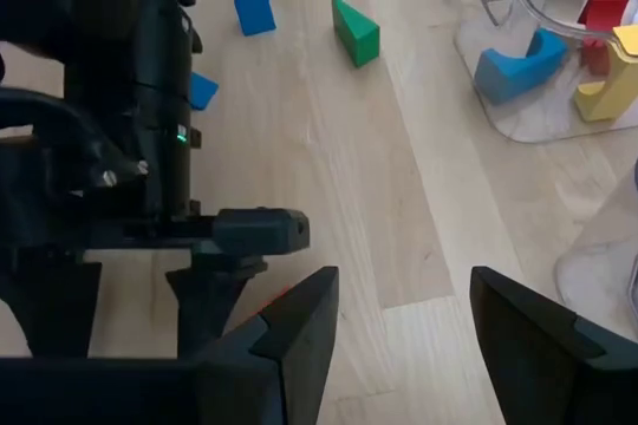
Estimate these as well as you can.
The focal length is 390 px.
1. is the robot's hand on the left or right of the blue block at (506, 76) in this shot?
left
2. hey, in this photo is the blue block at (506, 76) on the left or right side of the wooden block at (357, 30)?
right
